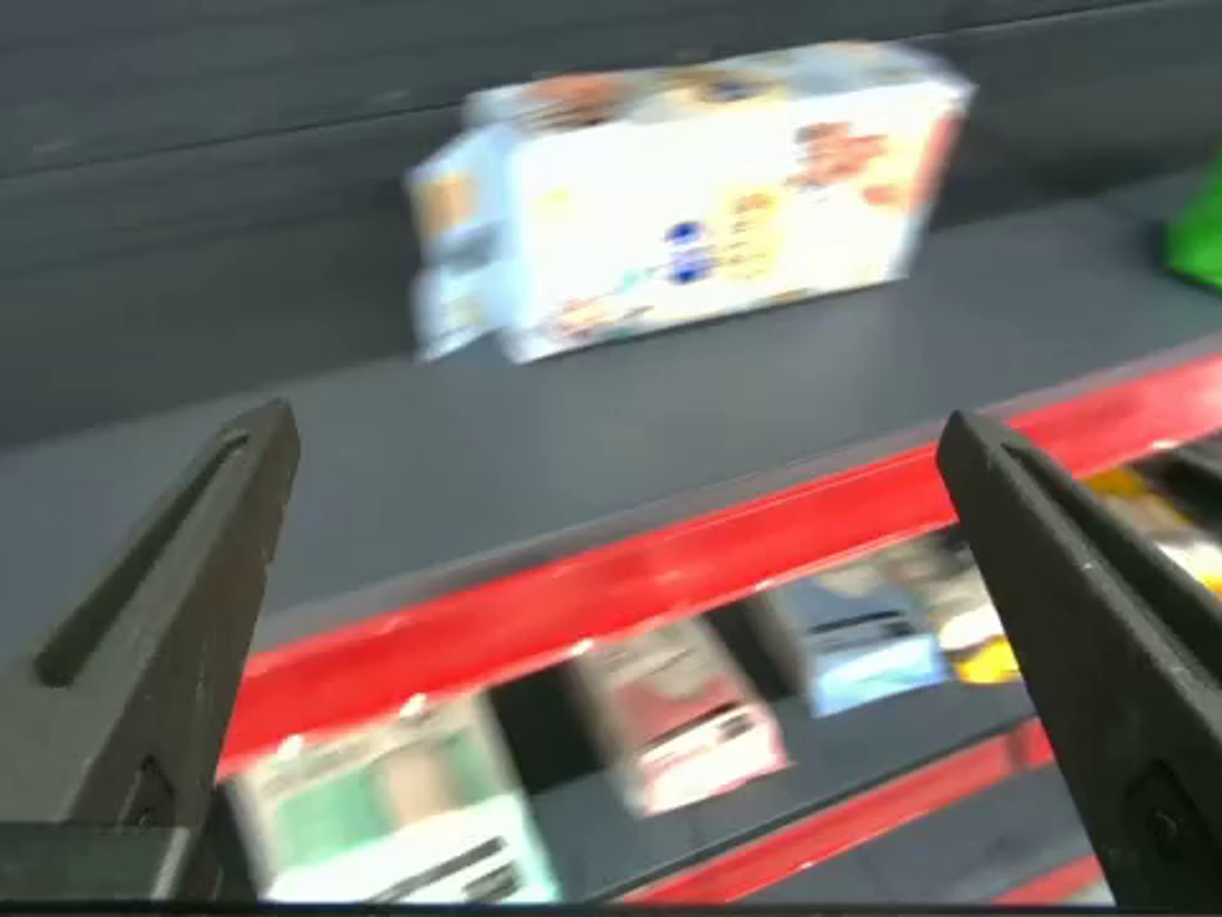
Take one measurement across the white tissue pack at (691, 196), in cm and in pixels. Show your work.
Actual size ~ 10.9 cm
Endpoints: (675, 66), (707, 319)
Size in the image = sqrt((707 - 675)**2 + (319 - 66)**2) = 255 px
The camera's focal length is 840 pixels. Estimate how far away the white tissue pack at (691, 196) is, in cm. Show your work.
Distance from the camera = focal length * actual size / size in the image = 840 * 10.9 / 255 = 35.9 cm
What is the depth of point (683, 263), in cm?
36.1
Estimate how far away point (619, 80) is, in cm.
35.5
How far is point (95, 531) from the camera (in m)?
0.328
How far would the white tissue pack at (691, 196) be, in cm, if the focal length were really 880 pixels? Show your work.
Distance from the camera = focal length * actual size / size in the image = 880 * 10.9 / 255 = 37.6 cm
